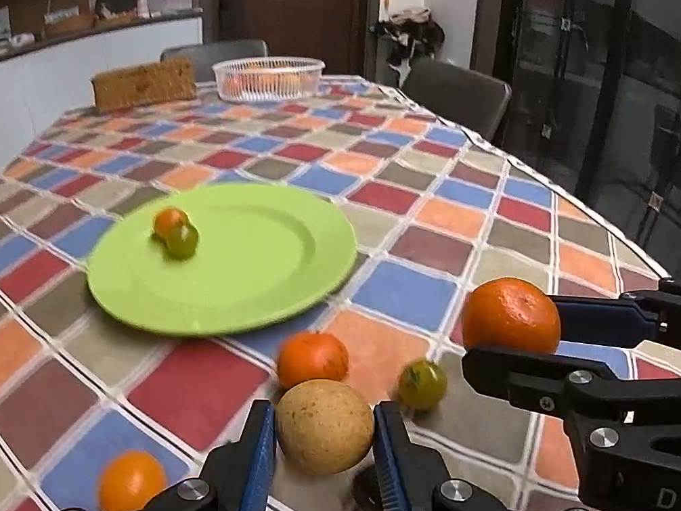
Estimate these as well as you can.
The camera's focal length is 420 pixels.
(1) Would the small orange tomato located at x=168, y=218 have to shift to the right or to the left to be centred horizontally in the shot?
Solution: Right
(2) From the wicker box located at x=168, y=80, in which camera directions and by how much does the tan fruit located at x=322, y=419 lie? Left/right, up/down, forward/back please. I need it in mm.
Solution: Right: 364 millimetres; down: 560 millimetres; back: 716 millimetres
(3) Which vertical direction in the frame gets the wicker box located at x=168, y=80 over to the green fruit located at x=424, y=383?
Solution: Down
